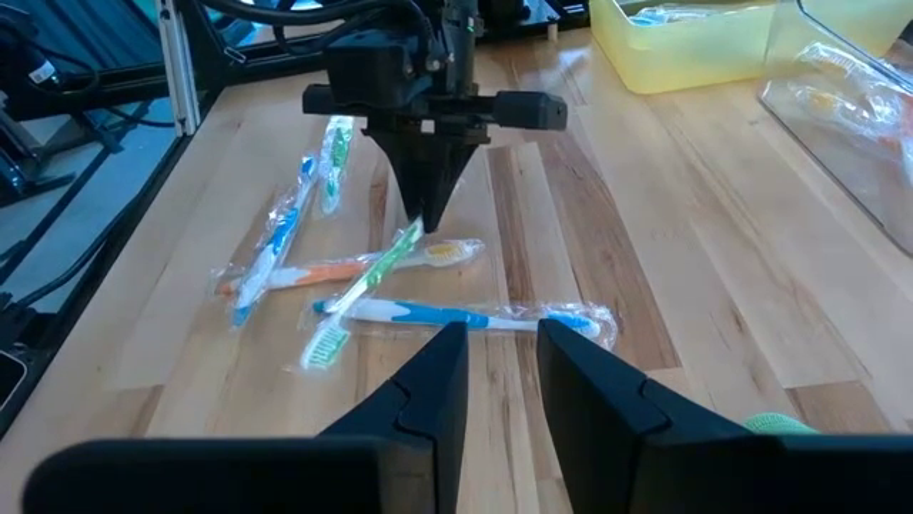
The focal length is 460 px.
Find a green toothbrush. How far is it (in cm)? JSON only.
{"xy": [331, 334], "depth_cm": 29.4}
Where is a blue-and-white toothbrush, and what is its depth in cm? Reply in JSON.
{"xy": [373, 309], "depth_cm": 29.7}
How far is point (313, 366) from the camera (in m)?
0.280
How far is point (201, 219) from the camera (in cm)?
39.5
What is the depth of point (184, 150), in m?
0.477
